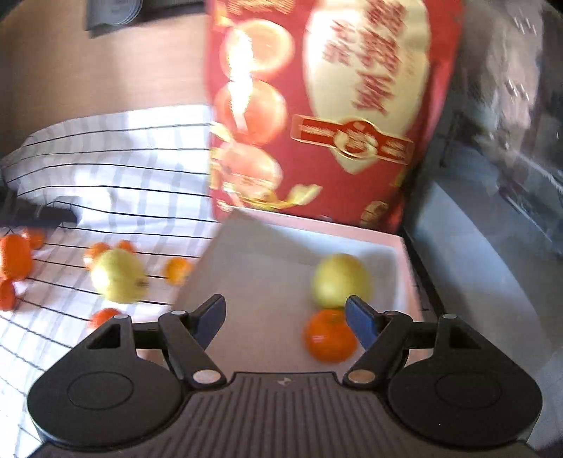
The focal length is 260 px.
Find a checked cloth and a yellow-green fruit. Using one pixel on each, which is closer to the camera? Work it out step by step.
Checked cloth: at (123, 169), depth ≈ 34.9 cm
Yellow-green fruit: at (340, 280), depth ≈ 25.7 cm
Depths: 25.7 < 34.9
Answer: yellow-green fruit
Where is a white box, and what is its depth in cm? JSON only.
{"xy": [267, 282], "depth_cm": 30.9}
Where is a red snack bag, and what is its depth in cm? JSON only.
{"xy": [327, 106], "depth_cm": 22.0}
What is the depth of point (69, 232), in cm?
33.0
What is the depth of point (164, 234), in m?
0.364
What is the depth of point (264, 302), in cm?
28.7
